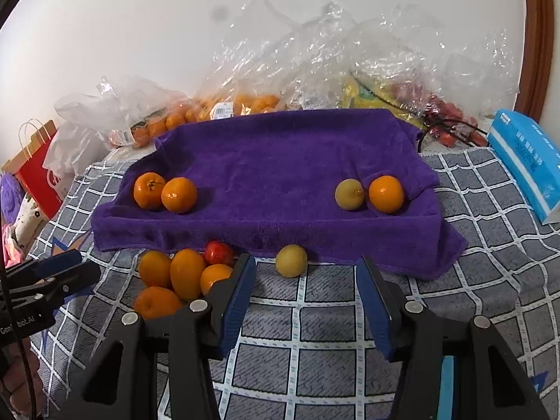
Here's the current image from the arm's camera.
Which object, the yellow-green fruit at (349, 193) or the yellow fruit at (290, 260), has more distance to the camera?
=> the yellow-green fruit
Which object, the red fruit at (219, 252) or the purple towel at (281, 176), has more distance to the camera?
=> the purple towel
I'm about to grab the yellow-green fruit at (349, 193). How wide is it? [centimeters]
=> 3 centimeters
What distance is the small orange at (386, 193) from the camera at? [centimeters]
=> 20 centimeters
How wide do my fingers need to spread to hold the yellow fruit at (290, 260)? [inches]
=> 1 inch
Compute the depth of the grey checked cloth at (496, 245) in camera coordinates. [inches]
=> 7 inches
